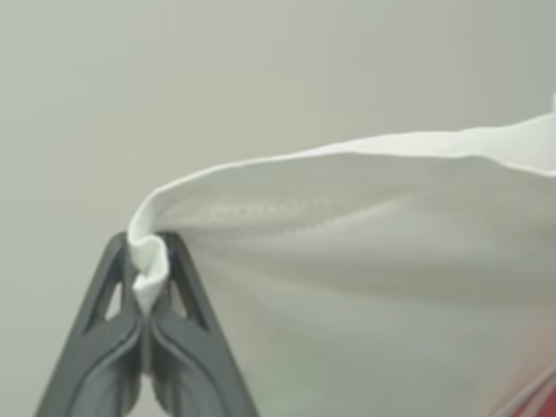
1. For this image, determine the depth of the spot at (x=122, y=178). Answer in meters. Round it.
about 0.56m
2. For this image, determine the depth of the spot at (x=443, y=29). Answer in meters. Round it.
about 0.70m
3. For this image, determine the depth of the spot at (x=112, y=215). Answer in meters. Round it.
about 0.56m
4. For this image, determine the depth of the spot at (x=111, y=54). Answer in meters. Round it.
about 0.54m
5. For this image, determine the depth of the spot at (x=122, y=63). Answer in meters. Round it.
about 0.54m
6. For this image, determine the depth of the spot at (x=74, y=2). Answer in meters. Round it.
about 0.51m
